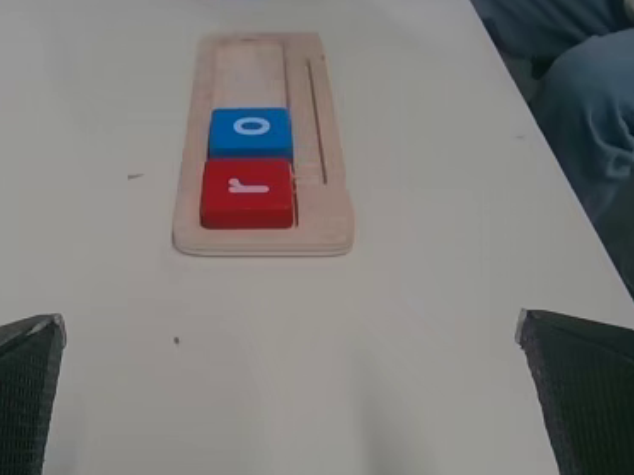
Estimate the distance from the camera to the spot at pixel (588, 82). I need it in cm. 90.7 cm
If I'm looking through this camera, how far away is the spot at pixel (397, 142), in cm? 28.4 cm
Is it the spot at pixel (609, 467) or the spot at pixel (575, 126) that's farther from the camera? the spot at pixel (575, 126)
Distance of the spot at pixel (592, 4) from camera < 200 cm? yes
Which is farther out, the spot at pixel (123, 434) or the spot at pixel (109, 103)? the spot at pixel (109, 103)
